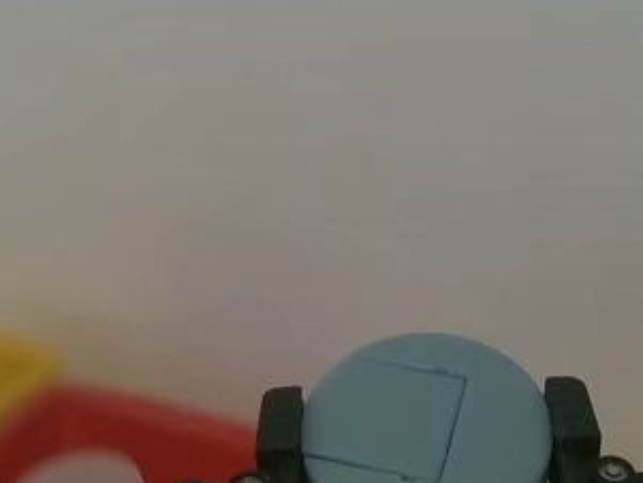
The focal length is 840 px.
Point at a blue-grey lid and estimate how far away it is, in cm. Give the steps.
Position in the image: (428, 428)
Opposite edges: (306, 460), (547, 460)
Size in the image = 547 - 306 = 241 px
True size: about 4.5 cm
Distance = focal length * true size / size in the image = 840 * 4.5 / 241 = 15.7 cm
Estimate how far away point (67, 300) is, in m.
0.47
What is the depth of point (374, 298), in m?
0.39
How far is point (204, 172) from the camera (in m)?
0.40
